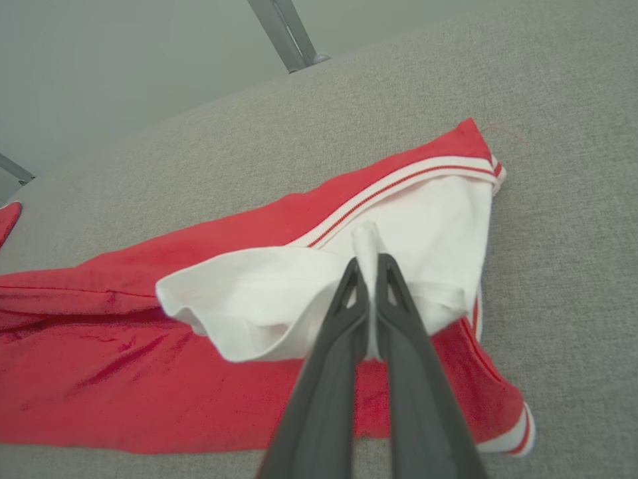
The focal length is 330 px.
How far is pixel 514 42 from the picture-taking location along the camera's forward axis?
24.0cm

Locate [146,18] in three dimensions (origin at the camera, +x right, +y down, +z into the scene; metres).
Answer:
(-0.334, -0.429, 0.662)

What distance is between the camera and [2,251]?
451 mm

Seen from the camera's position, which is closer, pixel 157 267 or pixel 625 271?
pixel 625 271

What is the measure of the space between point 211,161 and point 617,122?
1.032 ft

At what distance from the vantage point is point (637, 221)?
135mm

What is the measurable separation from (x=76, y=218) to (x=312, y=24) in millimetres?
527

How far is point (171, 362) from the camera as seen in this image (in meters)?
0.209

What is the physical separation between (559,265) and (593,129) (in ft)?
0.307

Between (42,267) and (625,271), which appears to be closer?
(625,271)

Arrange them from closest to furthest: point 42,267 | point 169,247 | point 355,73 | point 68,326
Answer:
point 169,247, point 68,326, point 355,73, point 42,267

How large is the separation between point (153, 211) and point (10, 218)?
0.327 meters

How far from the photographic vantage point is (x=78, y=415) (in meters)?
0.221

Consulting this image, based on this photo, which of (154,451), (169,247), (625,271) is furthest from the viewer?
(169,247)

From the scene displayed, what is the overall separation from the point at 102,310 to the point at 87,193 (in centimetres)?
26.1

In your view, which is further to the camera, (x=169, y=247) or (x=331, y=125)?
(x=331, y=125)

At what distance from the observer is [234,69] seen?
28.60 inches

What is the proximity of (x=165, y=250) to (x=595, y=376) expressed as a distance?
0.782 feet

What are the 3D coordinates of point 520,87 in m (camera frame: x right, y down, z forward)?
(0.139, -0.106, 0.210)

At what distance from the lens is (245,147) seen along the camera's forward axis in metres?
0.310

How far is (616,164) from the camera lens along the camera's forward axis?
0.503 ft

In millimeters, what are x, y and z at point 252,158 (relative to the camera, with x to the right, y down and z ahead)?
(-57, -70, 294)

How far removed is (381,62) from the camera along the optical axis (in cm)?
31.0
